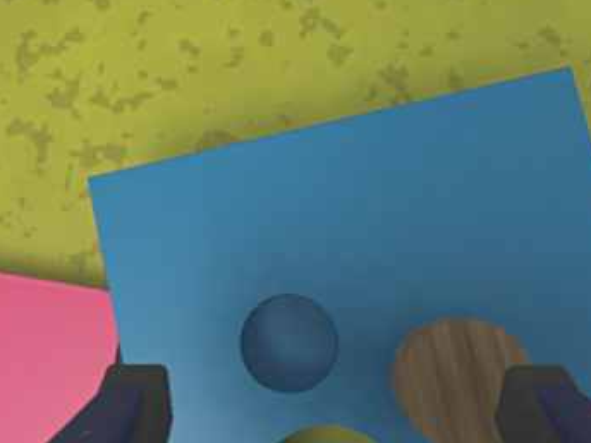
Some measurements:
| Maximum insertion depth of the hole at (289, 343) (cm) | 1 |
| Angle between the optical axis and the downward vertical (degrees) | 9 |
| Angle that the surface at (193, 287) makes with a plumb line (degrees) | 90 |
